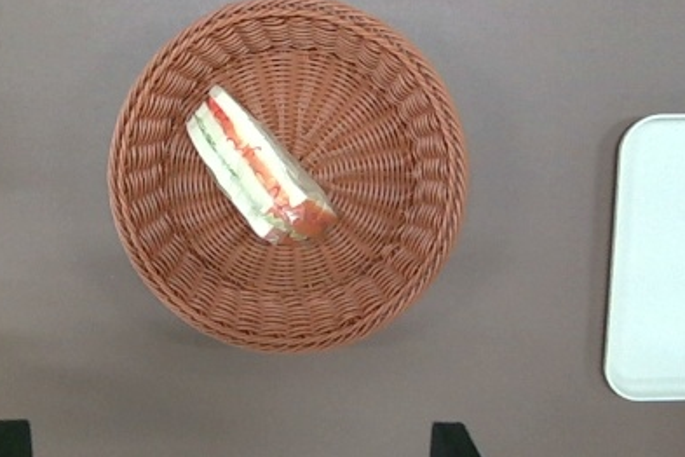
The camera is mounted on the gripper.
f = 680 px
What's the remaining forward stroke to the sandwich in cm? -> 35.0
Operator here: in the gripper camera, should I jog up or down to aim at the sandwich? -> up
